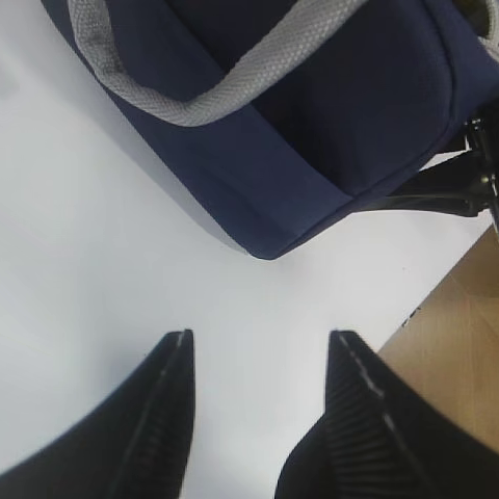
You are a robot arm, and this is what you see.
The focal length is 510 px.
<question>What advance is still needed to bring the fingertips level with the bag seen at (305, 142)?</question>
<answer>14.1 cm</answer>
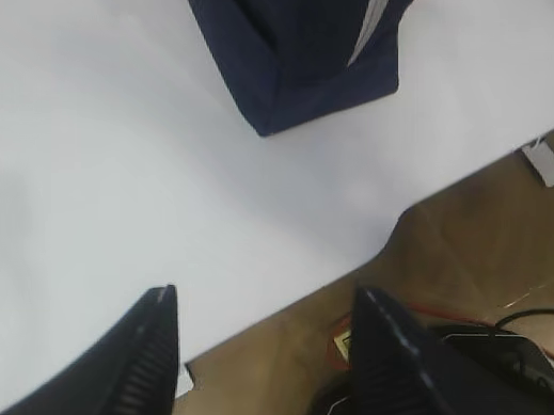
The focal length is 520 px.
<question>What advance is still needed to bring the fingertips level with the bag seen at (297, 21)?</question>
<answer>23.5 cm</answer>
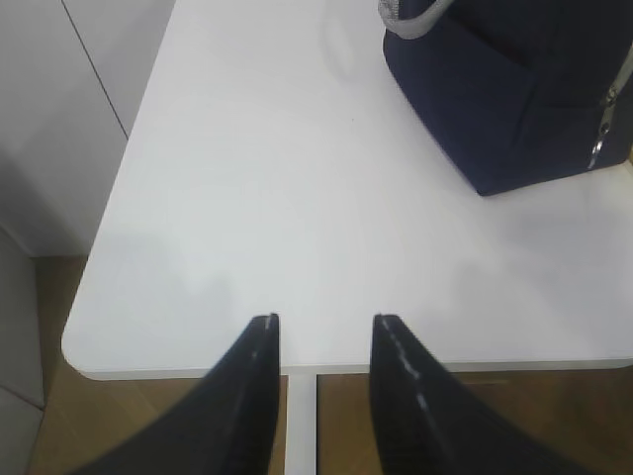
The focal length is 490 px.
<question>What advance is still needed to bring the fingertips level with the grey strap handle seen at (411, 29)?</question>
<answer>29.4 cm</answer>
